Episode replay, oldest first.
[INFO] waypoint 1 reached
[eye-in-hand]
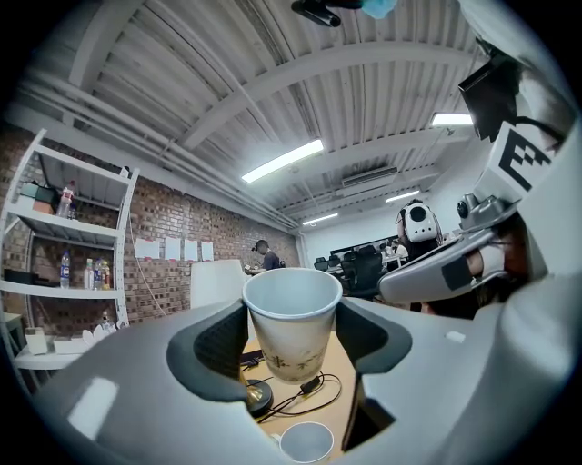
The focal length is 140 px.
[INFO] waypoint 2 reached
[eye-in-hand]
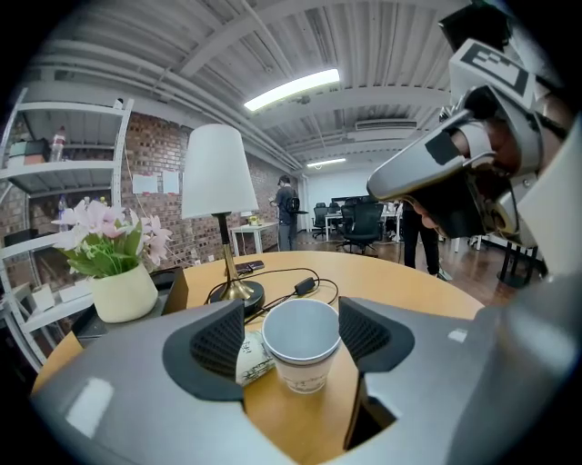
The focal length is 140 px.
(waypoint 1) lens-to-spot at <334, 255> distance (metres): 5.02
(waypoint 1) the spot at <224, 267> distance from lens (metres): 0.25
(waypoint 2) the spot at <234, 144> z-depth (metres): 0.22
